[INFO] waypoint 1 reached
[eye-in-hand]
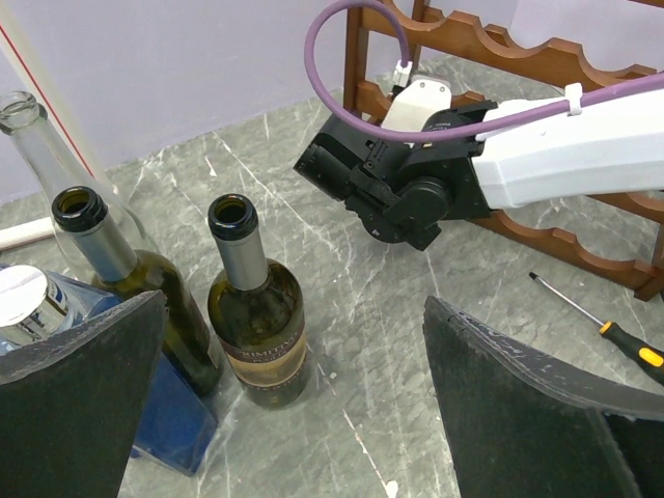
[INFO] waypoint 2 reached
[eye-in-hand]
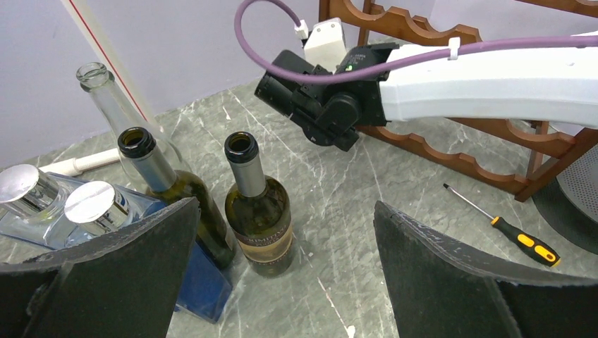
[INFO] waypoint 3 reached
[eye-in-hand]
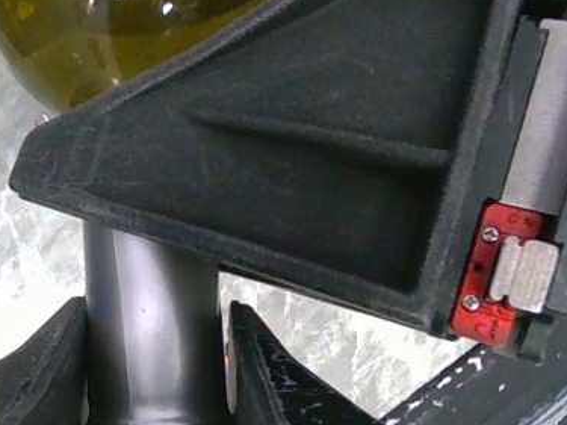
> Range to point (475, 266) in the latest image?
Point (475, 266) in the latest image appears at a camera distance of 0.096 metres.
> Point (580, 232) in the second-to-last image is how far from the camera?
Point (580, 232) in the second-to-last image sits 0.485 metres from the camera.
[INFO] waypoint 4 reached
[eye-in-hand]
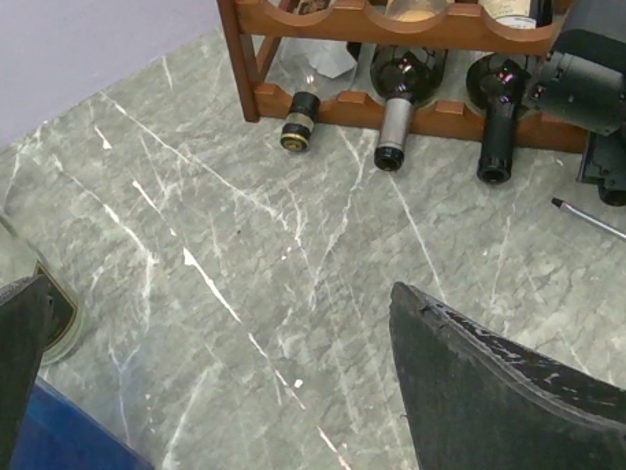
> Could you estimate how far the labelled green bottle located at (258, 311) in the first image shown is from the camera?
The depth of the labelled green bottle located at (258, 311) in the first image shown is 0.324 metres.
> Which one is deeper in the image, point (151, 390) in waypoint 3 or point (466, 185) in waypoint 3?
Given point (466, 185) in waypoint 3 and point (151, 390) in waypoint 3, the farther one from the lens is point (151, 390) in waypoint 3.
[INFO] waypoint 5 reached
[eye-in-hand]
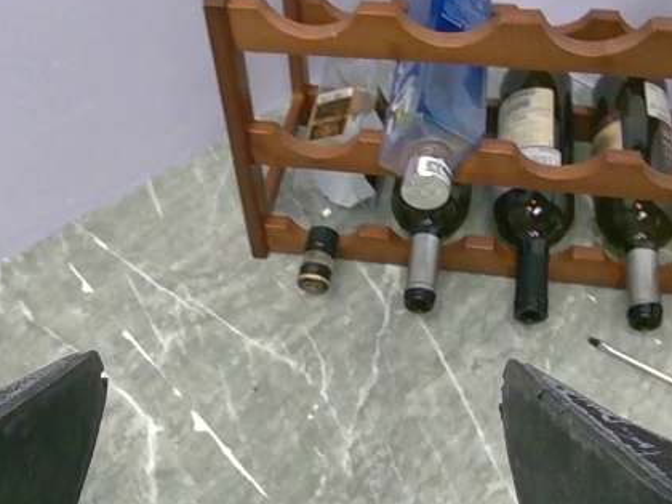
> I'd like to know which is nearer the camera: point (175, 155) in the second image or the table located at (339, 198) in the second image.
Of point (175, 155) in the second image and the table located at (339, 198) in the second image, the shallower in depth is point (175, 155) in the second image.
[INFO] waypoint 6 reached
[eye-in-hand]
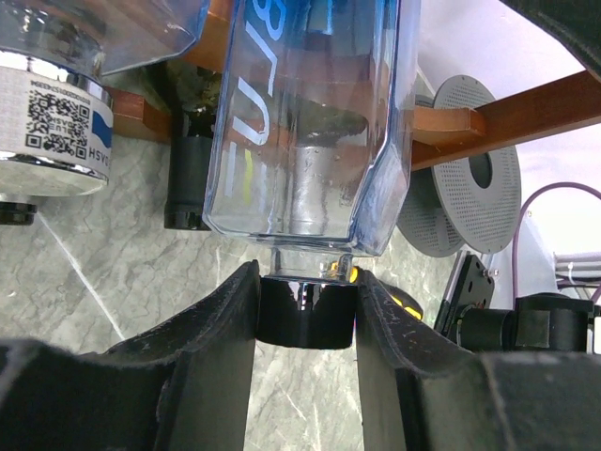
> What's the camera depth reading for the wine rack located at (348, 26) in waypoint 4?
From where the picture was taken, the wine rack located at (348, 26) in waypoint 4 is about 0.531 metres away.
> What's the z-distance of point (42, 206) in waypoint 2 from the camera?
From the look of it, point (42, 206) in waypoint 2 is 0.227 metres from the camera.
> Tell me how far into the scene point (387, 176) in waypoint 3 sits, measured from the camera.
Along the camera's viewing axis, point (387, 176) in waypoint 3 is 0.103 metres out.
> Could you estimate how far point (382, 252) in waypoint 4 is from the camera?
The image puts point (382, 252) in waypoint 4 at a depth of 0.553 metres.
